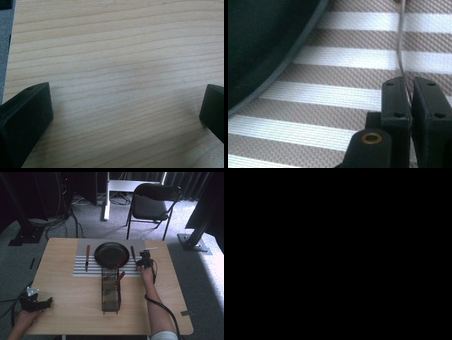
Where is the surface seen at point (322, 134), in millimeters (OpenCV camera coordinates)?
(-9, 27, 138)

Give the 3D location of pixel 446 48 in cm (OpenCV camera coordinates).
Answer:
(5.5, -1.9, 12.5)

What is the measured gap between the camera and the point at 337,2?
155 mm

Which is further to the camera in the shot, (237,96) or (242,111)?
(242,111)

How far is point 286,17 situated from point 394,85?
0.271ft

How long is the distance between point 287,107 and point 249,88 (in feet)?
0.08

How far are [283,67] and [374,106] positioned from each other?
49mm

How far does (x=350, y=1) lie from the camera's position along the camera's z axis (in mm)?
152

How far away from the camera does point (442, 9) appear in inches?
5.13

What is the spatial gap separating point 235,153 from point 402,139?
0.11 m

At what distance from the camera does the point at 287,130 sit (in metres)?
0.15

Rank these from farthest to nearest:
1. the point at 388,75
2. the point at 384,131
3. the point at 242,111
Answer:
the point at 242,111 > the point at 388,75 > the point at 384,131

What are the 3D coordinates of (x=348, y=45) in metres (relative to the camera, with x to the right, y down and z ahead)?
(0.005, -0.022, 0.145)

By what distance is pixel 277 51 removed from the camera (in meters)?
0.14

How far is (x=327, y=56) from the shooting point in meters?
0.15

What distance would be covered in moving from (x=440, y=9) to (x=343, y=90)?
0.227ft

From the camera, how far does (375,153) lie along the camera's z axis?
0.208 feet

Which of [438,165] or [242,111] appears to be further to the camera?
[242,111]

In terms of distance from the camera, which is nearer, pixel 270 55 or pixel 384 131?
pixel 384 131

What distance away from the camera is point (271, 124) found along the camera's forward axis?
151 millimetres

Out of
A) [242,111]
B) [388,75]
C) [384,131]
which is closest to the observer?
[384,131]

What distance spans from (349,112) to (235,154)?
0.232 ft

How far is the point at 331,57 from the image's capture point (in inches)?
5.80
